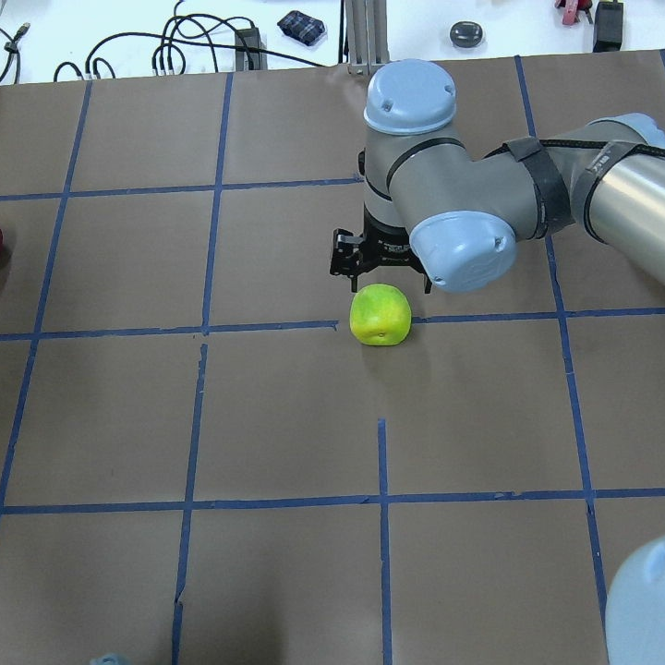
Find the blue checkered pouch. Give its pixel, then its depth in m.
(308, 30), 1.208 m
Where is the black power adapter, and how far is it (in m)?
(609, 16), 1.176 m
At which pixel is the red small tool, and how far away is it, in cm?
(569, 9), 120.3 cm
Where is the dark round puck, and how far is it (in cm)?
(465, 33), 117.8 cm
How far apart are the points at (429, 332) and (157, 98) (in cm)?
62.2
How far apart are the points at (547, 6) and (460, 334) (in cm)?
75.0
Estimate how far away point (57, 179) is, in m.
1.020
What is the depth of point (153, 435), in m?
0.835
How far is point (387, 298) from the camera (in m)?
0.812
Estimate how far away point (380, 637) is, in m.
0.719
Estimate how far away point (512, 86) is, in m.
1.041
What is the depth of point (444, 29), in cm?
120.5
